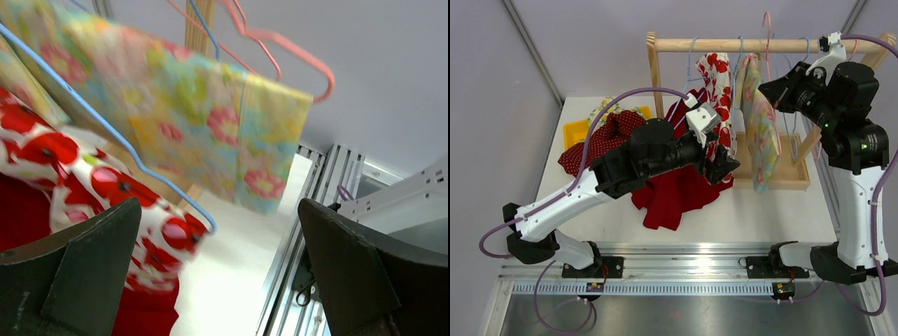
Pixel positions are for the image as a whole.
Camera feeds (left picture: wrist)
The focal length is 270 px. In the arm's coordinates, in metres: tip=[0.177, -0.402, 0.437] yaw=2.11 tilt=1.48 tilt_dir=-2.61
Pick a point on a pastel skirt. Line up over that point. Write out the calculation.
Pastel skirt: at (203, 119)
Spot straight below the gripper: (196, 313)
Error right in the picture ≈ -0.013 m, ignoring height (the point only appears right of the landing spot because of the viewpoint)
Error up in the picture ≈ 0.120 m
Picture right, in the arm's axes = (cos(yaw), sin(yaw)) = (cos(2.11), sin(2.11)) = (-0.513, 0.858)
Picture up, in the arm's axes = (-sin(yaw), cos(yaw)) = (-0.858, -0.513)
Move = error right × picture right + error up × picture up = -0.013 × (-0.513, 0.858) + 0.120 × (-0.858, -0.513) = (-0.096, -0.073) m
Goal = tip + move = (0.177, -0.402) + (-0.096, -0.073) = (0.081, -0.475) m
Distance to move = √((-0.096)² + (-0.073)²) = 0.121 m
Lined up before the move (within 0.02 m)? 0.121 ≥ 0.02, so no
